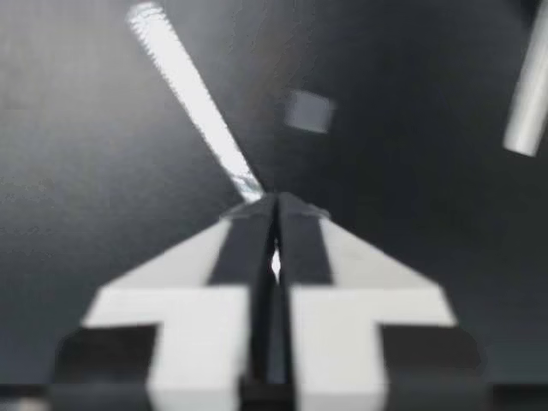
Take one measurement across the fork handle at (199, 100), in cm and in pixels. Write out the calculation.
Real size ≈ 1.6 cm
Edge pixels: (184, 109), (210, 94)
Size in the image = sqrt((210 - 184)^2 + (109 - 94)^2) = 30 px
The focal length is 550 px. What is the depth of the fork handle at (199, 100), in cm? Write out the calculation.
Distance from the camera = focal length * real size / size in the image = 550 * 1.6 / 30 = 29.3 cm
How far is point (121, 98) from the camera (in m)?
0.288
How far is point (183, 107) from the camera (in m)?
0.287
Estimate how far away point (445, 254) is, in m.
0.295
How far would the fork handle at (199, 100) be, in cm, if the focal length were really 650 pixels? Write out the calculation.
Distance from the camera = focal length * real size / size in the image = 650 * 1.6 / 30 = 34.7 cm
